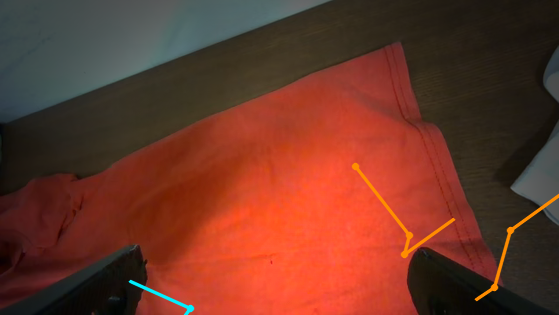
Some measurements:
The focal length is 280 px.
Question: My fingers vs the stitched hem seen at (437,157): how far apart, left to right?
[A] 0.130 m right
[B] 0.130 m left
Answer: [A]

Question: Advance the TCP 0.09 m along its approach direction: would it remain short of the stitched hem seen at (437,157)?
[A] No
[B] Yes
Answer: [B]

